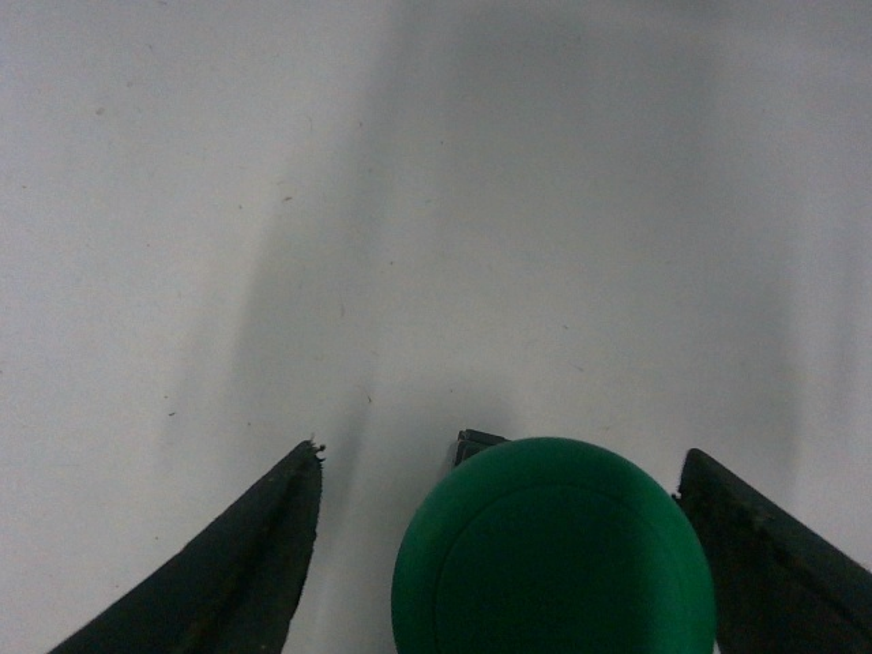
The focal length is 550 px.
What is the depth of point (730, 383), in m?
0.14
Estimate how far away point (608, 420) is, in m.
0.14
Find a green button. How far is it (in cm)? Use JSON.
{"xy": [549, 548], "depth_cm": 7.0}
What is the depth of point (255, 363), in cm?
14.1
